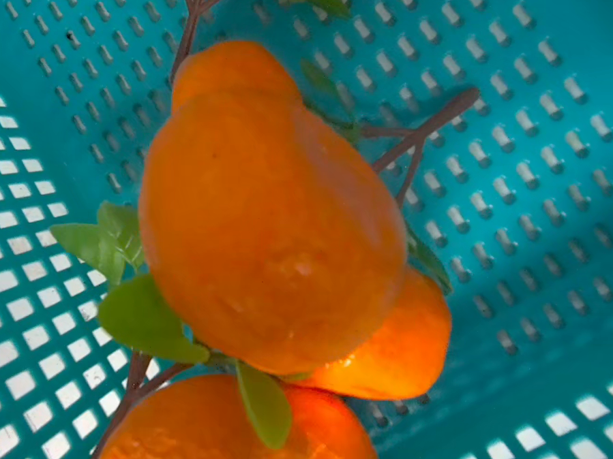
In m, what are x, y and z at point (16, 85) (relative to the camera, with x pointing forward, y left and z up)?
(0.185, 0.130, 0.061)

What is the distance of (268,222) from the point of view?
9.1cm

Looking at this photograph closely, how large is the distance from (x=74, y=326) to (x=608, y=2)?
21.0 cm

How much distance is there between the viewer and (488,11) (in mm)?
187

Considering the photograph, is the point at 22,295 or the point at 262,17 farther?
the point at 262,17

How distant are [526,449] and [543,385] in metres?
0.02

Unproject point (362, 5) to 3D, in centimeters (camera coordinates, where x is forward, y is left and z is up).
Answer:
(18.7, -1.9, 8.0)

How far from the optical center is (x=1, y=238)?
142 mm

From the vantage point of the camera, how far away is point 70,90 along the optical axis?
19.0 centimetres

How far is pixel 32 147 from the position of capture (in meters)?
0.18

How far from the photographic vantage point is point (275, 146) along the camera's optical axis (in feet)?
0.31

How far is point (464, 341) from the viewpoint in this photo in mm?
195

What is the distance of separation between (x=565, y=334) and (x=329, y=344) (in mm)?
129

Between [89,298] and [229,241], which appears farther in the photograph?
[89,298]

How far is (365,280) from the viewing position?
99 millimetres

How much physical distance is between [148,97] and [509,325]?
166mm

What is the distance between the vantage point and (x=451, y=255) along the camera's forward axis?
0.19 metres

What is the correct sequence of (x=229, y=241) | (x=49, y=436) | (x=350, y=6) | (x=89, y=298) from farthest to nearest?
(x=350, y=6)
(x=89, y=298)
(x=49, y=436)
(x=229, y=241)

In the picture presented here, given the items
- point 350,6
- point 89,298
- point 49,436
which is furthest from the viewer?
point 350,6

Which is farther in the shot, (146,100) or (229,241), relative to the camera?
(146,100)

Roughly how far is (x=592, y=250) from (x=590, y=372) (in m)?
0.04

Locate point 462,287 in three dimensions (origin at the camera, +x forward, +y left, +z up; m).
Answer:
(0.194, -0.056, -0.021)

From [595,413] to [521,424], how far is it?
0.069 ft
